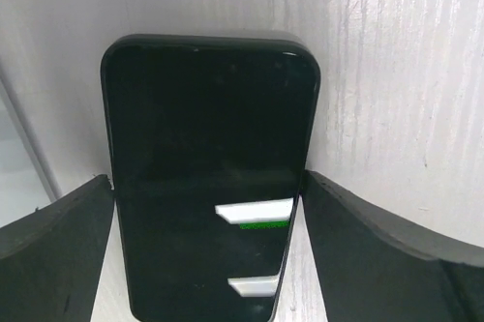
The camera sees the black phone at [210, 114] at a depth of 5in.
